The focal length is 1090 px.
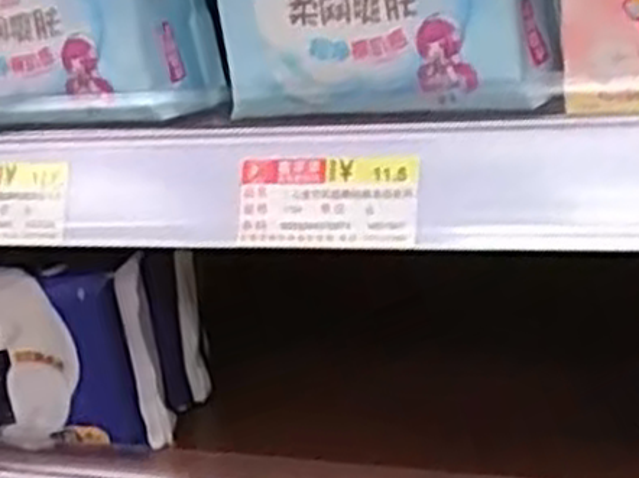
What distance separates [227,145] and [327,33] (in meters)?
0.054

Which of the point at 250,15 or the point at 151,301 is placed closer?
the point at 250,15

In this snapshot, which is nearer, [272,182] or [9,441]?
[272,182]

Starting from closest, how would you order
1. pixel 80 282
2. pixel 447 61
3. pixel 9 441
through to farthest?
pixel 447 61 → pixel 80 282 → pixel 9 441

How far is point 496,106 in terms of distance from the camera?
1.178ft

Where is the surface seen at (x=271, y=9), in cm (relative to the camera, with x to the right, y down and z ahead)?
(-1.7, -8.0, 37.7)

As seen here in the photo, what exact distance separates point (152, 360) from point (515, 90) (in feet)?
0.699

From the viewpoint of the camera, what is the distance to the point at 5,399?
0.486 metres

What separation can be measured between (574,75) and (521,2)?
33 millimetres

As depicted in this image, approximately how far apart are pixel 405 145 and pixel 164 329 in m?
0.190

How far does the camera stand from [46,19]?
411mm

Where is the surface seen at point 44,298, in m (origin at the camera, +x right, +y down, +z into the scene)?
(-0.116, 0.025, 0.465)

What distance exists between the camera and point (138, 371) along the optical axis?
480mm

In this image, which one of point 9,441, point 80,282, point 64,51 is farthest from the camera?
point 9,441

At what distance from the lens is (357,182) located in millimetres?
365

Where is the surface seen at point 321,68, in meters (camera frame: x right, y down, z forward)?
(0.001, -0.059, 0.377)

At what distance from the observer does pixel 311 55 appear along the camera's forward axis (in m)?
0.376

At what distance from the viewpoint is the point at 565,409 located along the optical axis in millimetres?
473

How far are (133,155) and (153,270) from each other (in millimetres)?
97

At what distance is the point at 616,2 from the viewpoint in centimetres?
32.8

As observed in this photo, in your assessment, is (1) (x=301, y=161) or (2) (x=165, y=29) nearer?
(1) (x=301, y=161)

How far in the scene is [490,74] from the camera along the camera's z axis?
1.164 ft

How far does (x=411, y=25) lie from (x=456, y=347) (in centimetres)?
20.3
